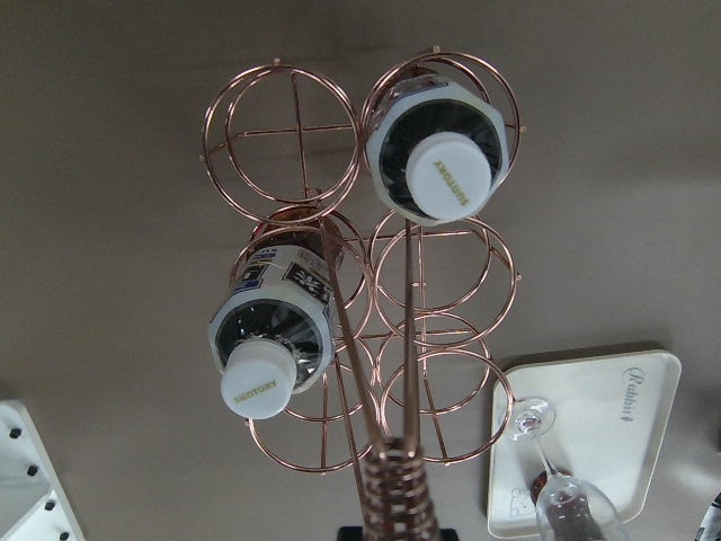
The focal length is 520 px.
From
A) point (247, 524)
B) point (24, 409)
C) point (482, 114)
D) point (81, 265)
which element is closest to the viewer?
point (482, 114)

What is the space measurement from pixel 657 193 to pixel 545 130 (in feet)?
0.407

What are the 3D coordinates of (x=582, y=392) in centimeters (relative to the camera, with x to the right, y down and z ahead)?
(24.0, 12.9, 56.5)

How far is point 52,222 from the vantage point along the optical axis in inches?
17.54

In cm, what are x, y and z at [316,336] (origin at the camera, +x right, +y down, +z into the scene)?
(-2.3, 3.2, 26.4)

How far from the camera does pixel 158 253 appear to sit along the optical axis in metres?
0.462

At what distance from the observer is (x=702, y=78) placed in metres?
0.425

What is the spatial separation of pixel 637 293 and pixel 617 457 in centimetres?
21.8

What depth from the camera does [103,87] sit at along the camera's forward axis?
1.318 feet

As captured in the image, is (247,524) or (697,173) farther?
(247,524)

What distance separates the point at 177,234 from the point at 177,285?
4.9 centimetres

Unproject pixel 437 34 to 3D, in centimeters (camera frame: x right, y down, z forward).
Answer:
(5.8, -18.1, 39.6)

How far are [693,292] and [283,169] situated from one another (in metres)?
0.418

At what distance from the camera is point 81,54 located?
390 millimetres

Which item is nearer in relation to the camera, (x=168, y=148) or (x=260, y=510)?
(x=168, y=148)

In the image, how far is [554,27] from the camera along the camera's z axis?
1.326ft

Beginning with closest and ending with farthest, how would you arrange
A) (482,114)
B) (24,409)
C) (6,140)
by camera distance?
(482,114), (6,140), (24,409)

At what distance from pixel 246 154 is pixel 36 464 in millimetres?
369

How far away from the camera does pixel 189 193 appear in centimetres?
44.1

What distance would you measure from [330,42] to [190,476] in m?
0.468

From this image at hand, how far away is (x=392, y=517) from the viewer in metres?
0.149

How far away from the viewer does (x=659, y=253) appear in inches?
19.67

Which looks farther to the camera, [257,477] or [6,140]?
[257,477]
